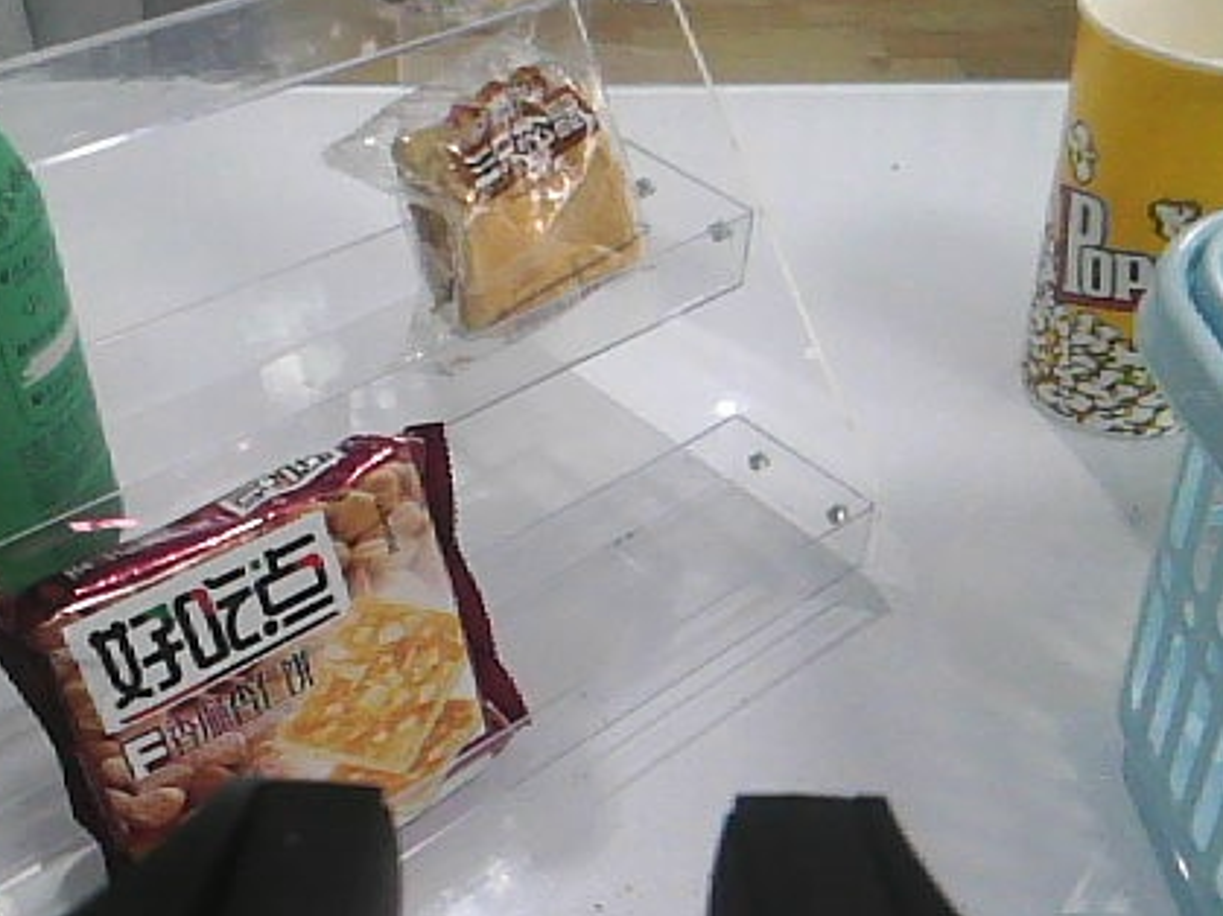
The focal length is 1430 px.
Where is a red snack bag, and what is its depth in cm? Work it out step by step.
Position in the image: (293, 631)
Edge pixels: (65, 776), (473, 582)
Size in pixels = sqrt((473 - 65)^2 + (776 - 582)^2) = 452 px
True size ≈ 13.7 cm
Depth = focal length * true size / size in pixels = 1430 * 13.7 / 452 = 43.3 cm
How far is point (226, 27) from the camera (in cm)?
44.6
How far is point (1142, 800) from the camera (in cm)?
48.4
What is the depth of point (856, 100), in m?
0.887
